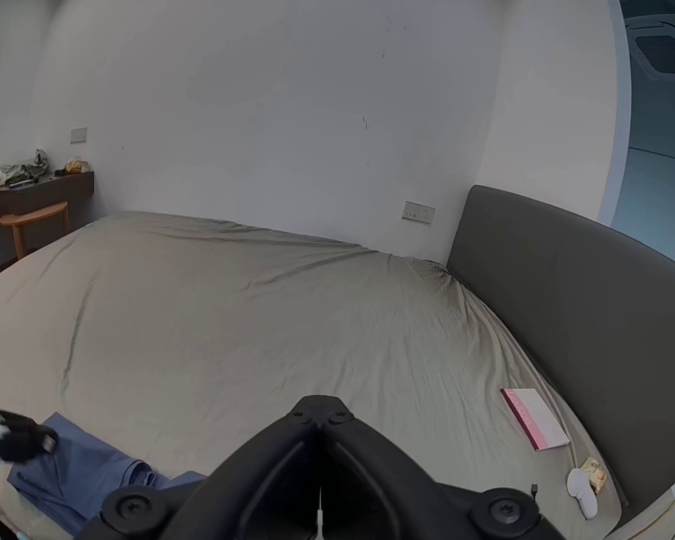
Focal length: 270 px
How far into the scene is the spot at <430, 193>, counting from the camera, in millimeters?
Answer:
roughly 1377 millimeters
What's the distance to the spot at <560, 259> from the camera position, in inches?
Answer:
roughly 27.3 inches
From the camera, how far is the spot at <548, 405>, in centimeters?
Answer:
roughly 53.0 centimeters
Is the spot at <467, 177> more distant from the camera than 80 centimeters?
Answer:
yes
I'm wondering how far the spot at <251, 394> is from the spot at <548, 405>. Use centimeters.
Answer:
roughly 76.3 centimeters
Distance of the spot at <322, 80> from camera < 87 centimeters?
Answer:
no
